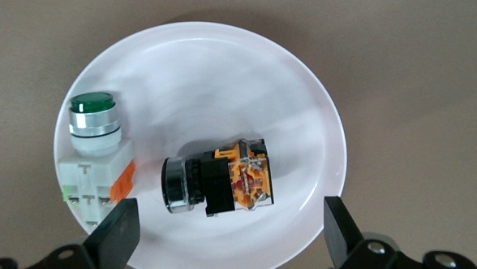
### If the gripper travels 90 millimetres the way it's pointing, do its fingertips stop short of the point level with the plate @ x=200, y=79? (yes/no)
no

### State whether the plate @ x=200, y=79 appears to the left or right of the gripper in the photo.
left

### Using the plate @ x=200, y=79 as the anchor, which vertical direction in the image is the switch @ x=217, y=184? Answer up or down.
down

